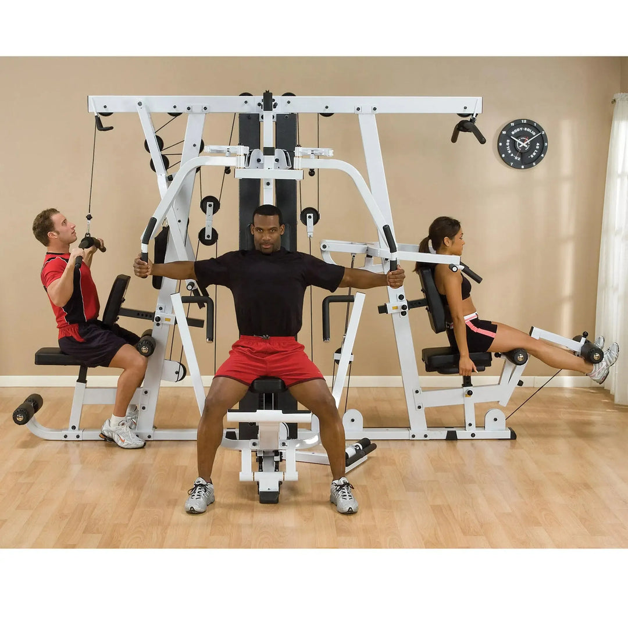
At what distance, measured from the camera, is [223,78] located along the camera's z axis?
4.64 metres

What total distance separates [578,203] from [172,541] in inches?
128

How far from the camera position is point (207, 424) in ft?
10.1

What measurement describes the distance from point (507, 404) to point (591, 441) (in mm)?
599

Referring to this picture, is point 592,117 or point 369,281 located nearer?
point 369,281

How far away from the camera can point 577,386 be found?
491 cm

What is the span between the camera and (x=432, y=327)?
3889 mm

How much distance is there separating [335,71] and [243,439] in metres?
2.30

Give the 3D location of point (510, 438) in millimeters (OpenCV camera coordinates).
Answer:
(977, 617, 3918)

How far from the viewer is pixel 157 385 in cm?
388

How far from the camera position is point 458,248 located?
3.82 meters

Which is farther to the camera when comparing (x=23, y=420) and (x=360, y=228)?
(x=360, y=228)

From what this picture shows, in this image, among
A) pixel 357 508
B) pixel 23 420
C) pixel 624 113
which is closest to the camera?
pixel 357 508

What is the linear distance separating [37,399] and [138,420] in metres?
0.50

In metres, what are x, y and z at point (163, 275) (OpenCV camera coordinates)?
(-0.62, -0.16, 3.25)

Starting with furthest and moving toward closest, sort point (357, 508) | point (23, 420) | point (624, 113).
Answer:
point (624, 113) → point (23, 420) → point (357, 508)

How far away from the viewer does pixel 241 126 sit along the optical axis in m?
3.57

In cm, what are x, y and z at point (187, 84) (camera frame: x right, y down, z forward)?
(-75, -135, 465)

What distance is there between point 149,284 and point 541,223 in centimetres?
240

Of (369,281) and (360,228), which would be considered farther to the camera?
(360,228)

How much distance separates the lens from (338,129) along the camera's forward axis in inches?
183

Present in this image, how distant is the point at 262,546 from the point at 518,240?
2793 mm

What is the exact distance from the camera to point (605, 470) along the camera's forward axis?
3482mm
